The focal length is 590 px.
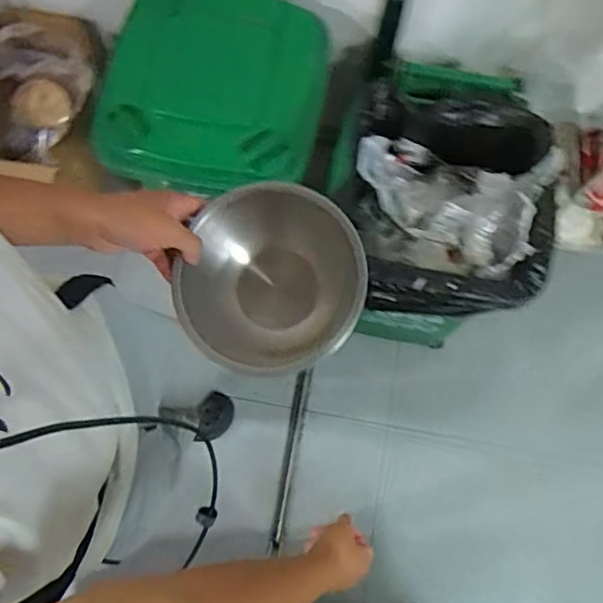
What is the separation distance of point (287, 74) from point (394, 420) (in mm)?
930

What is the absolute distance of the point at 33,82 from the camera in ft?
4.957

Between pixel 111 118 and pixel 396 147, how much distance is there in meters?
0.586

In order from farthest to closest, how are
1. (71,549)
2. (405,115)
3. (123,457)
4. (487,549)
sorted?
(487,549)
(405,115)
(123,457)
(71,549)

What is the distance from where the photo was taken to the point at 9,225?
516mm

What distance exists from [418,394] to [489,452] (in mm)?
240

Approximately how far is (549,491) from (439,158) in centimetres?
92.3

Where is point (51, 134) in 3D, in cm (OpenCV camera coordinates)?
(-62.8, -41.9, 149.0)

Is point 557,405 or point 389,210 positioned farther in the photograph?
point 557,405

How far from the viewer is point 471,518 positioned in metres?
1.550

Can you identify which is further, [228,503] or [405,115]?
[228,503]

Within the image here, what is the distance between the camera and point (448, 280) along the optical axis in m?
1.072

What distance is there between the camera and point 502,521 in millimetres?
1546

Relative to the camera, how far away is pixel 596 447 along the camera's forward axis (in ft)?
5.252

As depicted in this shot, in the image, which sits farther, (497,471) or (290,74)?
(497,471)

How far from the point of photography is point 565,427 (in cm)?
162.2

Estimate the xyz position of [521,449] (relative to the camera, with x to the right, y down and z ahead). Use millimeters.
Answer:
(594, 400, 1600)

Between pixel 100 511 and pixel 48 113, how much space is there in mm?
1228

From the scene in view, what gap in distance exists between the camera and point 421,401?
1.637m

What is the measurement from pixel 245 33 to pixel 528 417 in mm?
1212

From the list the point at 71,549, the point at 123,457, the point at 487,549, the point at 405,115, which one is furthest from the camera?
the point at 487,549

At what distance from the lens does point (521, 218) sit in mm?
1135

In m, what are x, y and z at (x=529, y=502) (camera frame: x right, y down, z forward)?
(0.598, 0.528, 1.559)
